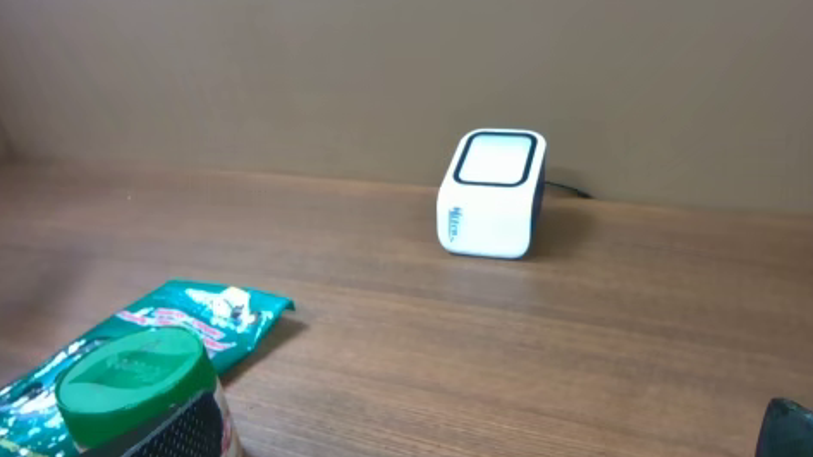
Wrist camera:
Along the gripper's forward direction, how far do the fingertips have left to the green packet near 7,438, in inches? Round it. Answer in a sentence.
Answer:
The approach depth from the fingertips to the green packet near 7,438 is about 7 inches.
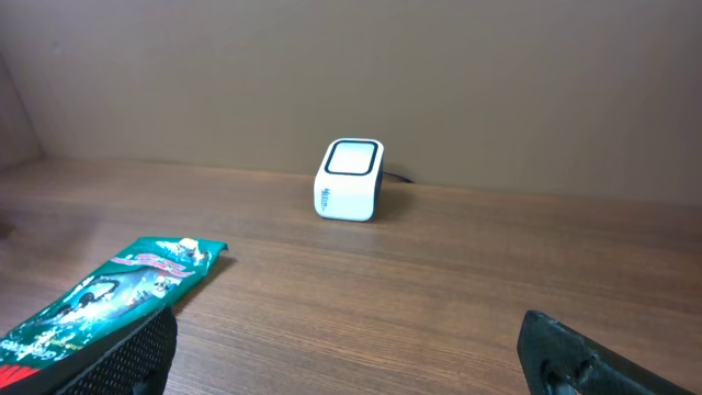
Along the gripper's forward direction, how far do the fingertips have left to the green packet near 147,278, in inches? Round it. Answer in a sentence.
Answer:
The approach depth from the fingertips to the green packet near 147,278 is about 10 inches.
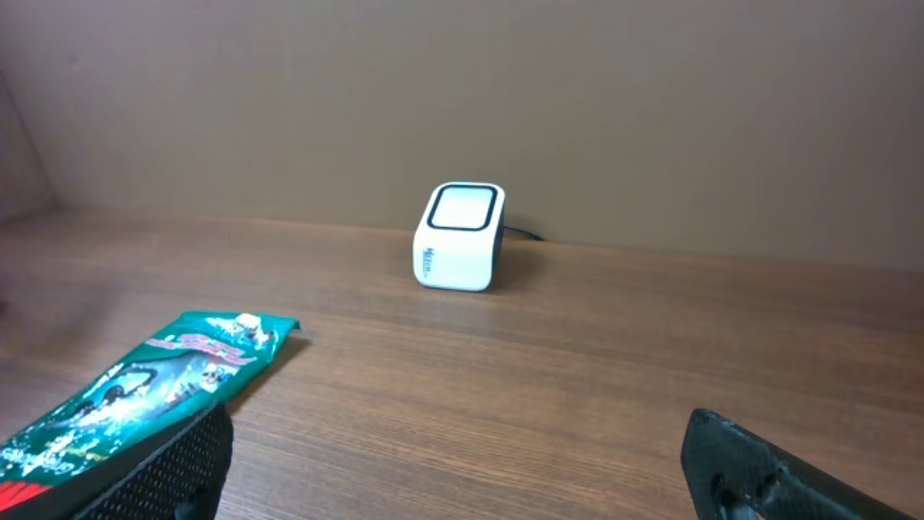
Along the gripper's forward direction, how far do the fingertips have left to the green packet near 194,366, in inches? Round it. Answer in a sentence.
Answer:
The approach depth from the fingertips to the green packet near 194,366 is about 10 inches.
